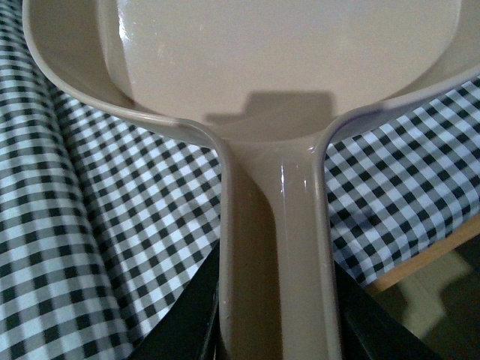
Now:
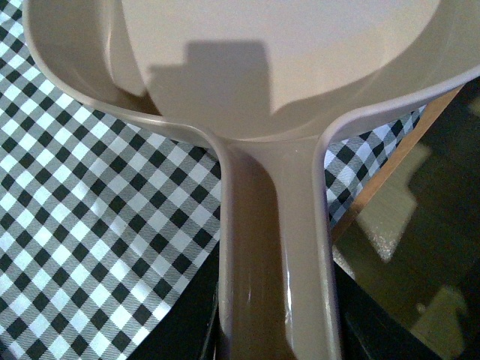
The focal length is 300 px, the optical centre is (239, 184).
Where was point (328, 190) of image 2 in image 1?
[368, 257]
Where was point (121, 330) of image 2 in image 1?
hidden
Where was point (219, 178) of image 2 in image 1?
hidden
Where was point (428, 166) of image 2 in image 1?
[465, 282]
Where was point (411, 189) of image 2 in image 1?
[442, 299]
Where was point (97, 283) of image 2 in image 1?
[194, 263]
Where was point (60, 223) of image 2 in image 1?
[182, 216]
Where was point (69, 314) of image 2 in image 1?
[170, 276]
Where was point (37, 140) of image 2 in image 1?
[184, 158]
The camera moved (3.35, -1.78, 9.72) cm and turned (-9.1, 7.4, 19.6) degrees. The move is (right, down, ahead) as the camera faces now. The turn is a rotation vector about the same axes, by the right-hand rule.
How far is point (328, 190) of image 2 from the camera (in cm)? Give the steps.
Match in image 1: (368, 257)
Lens distortion: small
With the camera's turn undone = (368, 257) rotated by (9.1, -7.4, -19.6) degrees = (331, 169)
Parallax in y = 169 - 190 = -21 px
Pixels from centre = 169 - 184 = -15 px
Depth = (focal length * move down - pixels from centre * move ahead) / parallax = (300 * (-1.78) - (-15) * 9.72) / (-21) = (-534 - (-145.8)) / (-21) = -388.2 / (-21) = 18.5 cm
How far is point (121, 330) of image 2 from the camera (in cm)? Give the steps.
Match in image 1: hidden, so can't triangulate
Depth ≈ 18.8 cm
